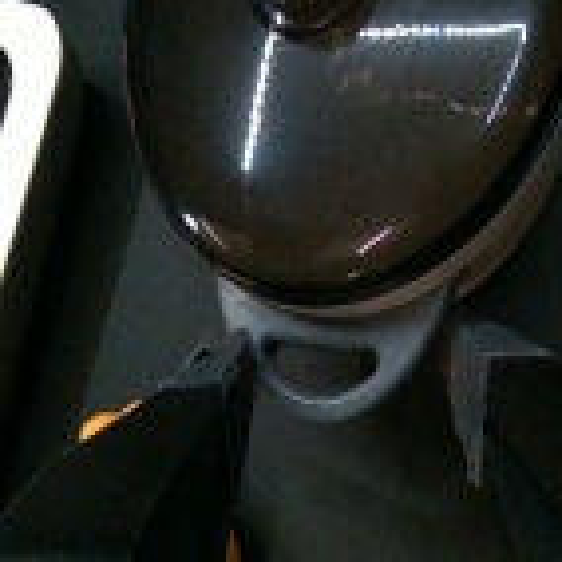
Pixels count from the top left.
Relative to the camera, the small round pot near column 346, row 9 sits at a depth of 10.5 centimetres.
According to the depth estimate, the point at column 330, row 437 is 18.9 centimetres from the camera.
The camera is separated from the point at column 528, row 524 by 11.2 centimetres.
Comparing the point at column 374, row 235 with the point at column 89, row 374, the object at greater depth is the point at column 89, row 374.
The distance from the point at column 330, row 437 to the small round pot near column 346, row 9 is 10.9 centimetres.
